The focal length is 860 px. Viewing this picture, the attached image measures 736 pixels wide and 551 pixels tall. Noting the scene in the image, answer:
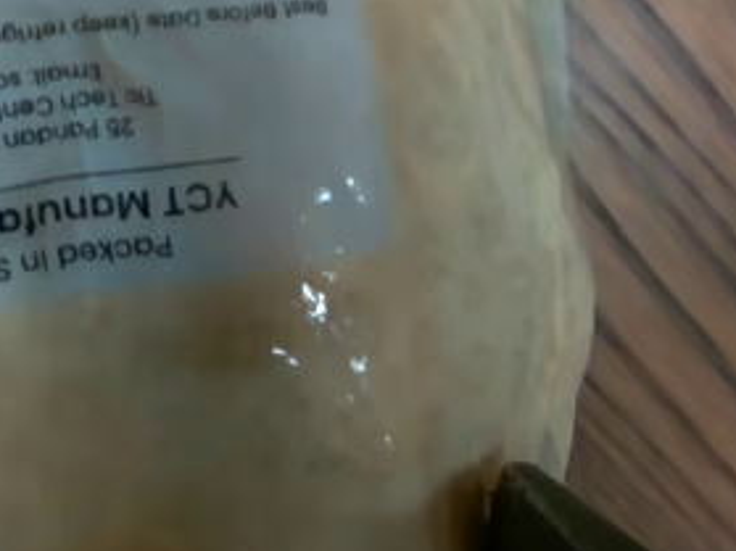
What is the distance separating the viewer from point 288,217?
9.0 centimetres

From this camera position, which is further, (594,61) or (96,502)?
(594,61)

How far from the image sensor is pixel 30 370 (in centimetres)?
8.0

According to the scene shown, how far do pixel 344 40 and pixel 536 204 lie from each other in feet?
0.12

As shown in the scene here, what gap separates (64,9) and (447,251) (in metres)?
0.05

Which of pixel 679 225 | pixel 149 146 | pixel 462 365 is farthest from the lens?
pixel 679 225

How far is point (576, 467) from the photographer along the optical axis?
13.4 cm

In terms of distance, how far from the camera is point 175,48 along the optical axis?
0.09 m

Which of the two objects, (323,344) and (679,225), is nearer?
(323,344)

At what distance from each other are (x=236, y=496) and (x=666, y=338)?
0.07 meters

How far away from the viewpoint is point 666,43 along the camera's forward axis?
12.4cm

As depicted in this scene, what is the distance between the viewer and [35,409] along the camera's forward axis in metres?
0.08

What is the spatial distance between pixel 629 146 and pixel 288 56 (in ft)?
0.19

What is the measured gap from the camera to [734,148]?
128mm

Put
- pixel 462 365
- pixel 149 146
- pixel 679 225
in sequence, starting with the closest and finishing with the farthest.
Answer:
pixel 149 146 < pixel 462 365 < pixel 679 225

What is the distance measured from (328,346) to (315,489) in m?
0.01

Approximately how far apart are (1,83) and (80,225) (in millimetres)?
16

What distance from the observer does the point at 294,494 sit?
0.300 feet

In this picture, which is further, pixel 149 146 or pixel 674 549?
pixel 674 549

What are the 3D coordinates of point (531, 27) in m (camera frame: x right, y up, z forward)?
(0.022, 0.034, 0.119)

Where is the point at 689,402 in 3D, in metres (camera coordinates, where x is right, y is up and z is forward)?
(0.046, -0.018, 0.134)

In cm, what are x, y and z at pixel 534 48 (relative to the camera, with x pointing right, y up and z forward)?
(2.2, 3.1, 11.9)

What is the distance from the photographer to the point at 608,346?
5.16 inches
